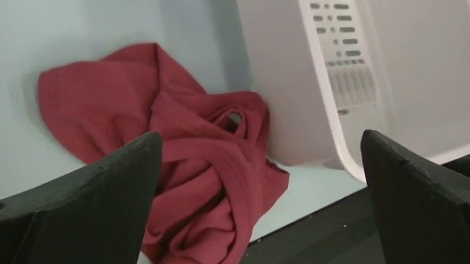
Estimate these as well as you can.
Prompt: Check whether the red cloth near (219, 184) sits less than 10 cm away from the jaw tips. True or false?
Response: false

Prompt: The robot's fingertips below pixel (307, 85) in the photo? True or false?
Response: true

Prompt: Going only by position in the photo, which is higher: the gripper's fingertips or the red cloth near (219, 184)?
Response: the gripper's fingertips

